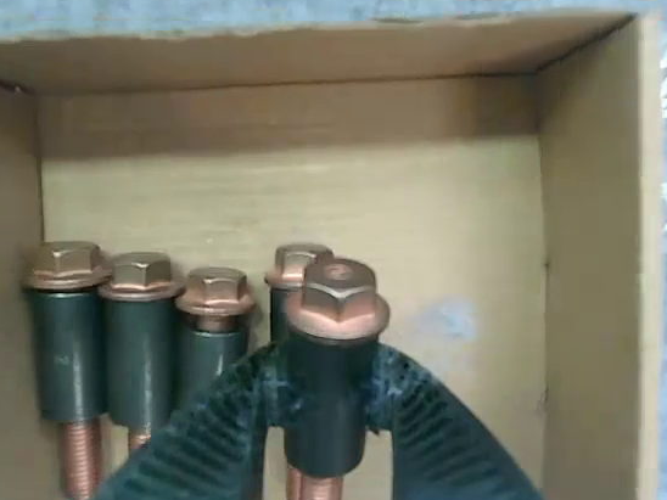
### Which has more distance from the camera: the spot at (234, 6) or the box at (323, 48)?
spot at (234, 6)

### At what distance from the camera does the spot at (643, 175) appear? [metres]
0.111

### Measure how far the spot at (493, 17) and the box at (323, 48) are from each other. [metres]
0.037

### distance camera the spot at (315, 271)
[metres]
0.106

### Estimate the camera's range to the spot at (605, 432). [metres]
0.130

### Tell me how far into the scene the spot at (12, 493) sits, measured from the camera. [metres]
0.135

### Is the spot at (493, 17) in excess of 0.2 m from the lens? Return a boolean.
false

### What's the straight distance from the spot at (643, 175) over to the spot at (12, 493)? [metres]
0.161

